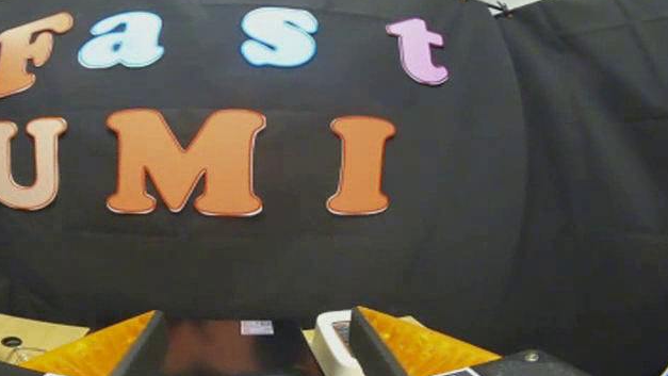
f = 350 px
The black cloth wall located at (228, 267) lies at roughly 73.7 centimetres from the camera.
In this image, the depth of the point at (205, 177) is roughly 70.7 centimetres.
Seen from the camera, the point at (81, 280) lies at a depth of 63.7 centimetres.
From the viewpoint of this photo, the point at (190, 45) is 68.0 centimetres away.
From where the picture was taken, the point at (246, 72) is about 72.2 centimetres away.
